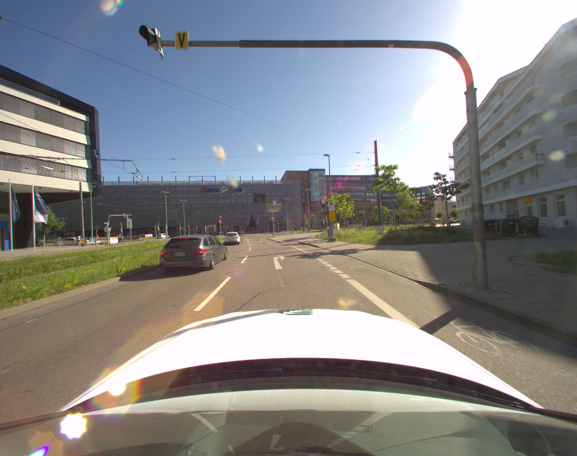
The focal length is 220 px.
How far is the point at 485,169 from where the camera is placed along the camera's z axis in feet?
121

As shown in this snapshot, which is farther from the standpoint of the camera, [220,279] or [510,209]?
[510,209]

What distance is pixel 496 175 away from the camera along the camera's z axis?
3269 centimetres

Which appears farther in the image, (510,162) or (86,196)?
(86,196)

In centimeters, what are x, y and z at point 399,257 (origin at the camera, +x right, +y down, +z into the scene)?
(460, 131, 924)

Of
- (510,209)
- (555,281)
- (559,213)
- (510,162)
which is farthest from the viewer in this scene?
(510,209)

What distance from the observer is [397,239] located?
1545 centimetres

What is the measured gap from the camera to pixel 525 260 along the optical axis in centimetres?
691

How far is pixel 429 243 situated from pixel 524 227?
293 inches

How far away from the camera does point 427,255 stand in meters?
9.16

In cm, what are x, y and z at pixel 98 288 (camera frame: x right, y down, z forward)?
(-533, 167, 592)

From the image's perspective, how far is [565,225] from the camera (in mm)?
20716

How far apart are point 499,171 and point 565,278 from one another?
37486mm

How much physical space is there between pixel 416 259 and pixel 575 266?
3.80m

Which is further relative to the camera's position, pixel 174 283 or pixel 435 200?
pixel 435 200

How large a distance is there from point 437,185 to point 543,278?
18710 mm

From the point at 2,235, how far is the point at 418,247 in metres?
48.7

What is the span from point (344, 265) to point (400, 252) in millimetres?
3945

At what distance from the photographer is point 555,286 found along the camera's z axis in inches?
170

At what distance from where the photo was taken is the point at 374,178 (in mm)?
17396

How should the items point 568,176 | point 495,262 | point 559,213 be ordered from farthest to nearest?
point 559,213
point 568,176
point 495,262

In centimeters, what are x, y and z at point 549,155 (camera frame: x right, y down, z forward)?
(2682, -731, 2258)

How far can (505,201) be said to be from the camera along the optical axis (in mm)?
33056
